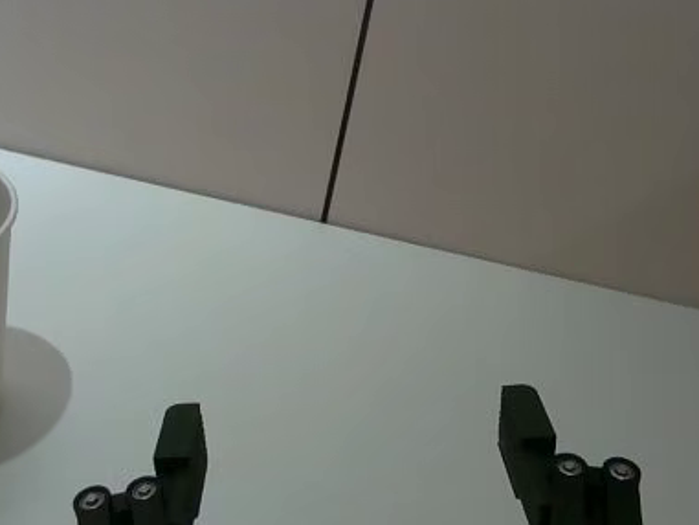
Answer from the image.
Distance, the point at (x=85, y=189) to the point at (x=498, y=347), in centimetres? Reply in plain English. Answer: Somewhere around 29.7 cm.
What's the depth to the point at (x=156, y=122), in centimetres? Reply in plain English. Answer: About 49.0 cm.
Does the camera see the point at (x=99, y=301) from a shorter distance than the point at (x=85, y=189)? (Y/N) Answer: Y
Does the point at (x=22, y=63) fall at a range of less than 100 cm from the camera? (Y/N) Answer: Y
